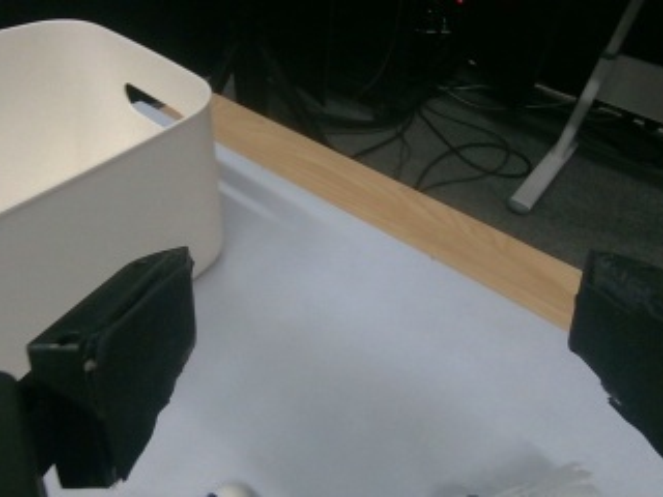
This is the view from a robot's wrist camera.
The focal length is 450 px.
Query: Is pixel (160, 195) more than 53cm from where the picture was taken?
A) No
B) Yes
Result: A
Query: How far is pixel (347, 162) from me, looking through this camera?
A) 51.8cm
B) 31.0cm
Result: A
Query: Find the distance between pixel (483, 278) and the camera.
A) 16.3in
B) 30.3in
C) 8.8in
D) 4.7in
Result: A
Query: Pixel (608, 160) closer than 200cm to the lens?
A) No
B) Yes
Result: B
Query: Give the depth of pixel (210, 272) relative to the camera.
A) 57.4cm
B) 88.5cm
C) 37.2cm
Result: C
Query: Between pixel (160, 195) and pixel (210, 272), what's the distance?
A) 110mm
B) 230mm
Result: A
